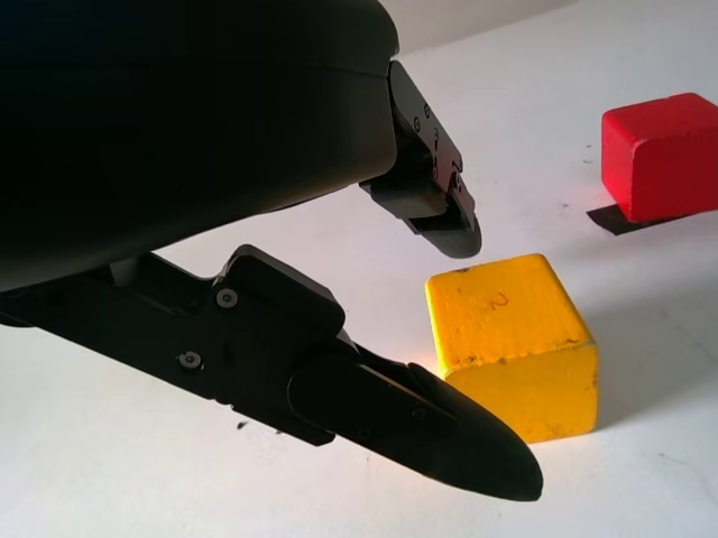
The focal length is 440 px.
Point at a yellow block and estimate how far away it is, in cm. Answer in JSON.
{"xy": [517, 350], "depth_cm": 12.9}
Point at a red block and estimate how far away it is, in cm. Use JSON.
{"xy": [659, 167], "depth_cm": 21.0}
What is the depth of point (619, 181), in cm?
23.1
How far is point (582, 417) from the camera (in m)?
0.146
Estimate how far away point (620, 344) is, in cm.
18.0
